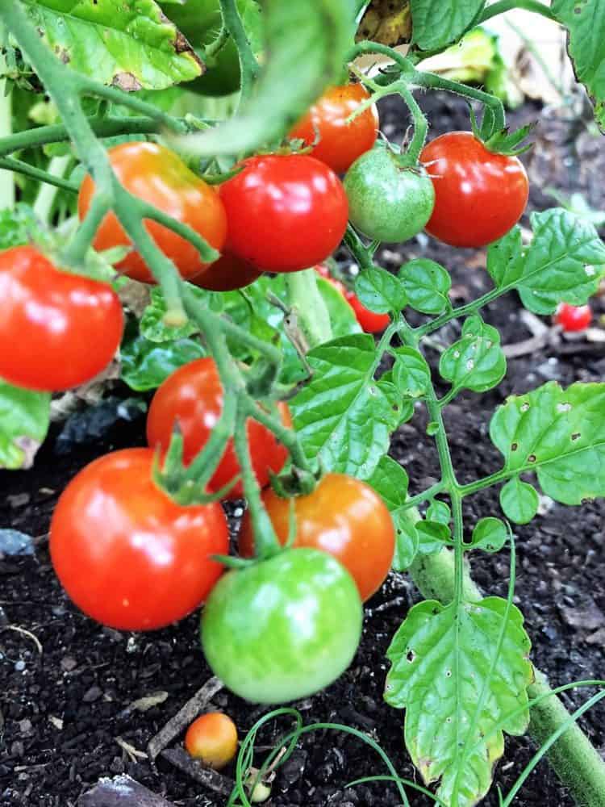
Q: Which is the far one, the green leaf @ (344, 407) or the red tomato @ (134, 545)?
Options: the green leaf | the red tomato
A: the green leaf
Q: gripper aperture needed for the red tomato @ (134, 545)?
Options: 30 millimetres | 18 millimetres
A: 30 millimetres
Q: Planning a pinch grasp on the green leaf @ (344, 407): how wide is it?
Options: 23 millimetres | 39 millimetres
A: 23 millimetres
